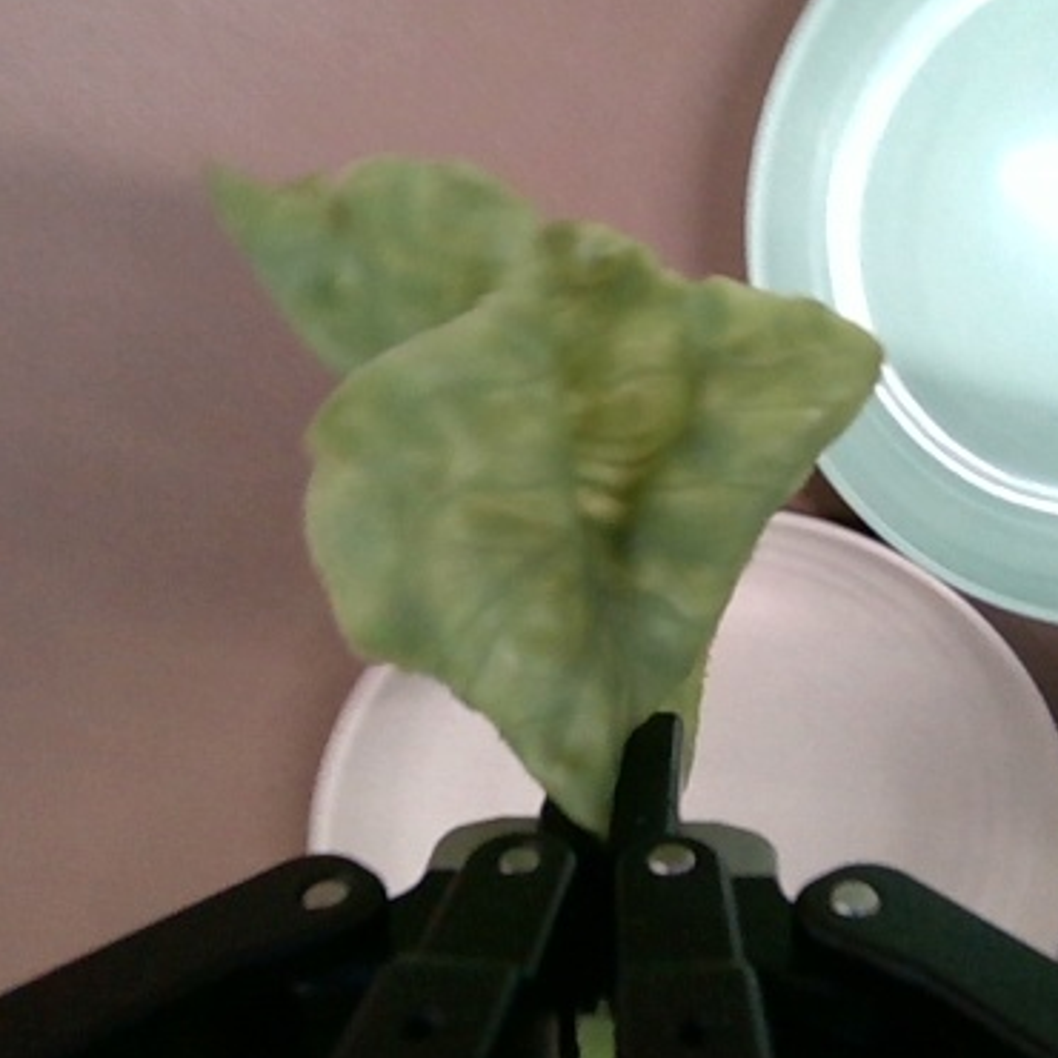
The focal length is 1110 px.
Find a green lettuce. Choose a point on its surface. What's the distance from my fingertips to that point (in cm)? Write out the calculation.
Where the fingertips would meet: pixel (622, 811), depth ≈ 16.4 cm
Green lettuce: pixel (559, 444), depth ≈ 13.9 cm
Forward = object depth - fingertip depth = 13.9 - 16.4 = -2.5 cm
Right of the fingertips ≈ -0.6 cm
Down from the fingertips ≈ -5.6 cm
Straight-line distance = √(forward² + right² + down²) = √((-2.5)² + (-0.6)² + (-5.6)²) = 6.2 cm
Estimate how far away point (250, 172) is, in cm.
27.6
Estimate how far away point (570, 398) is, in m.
0.143
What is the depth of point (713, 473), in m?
0.143
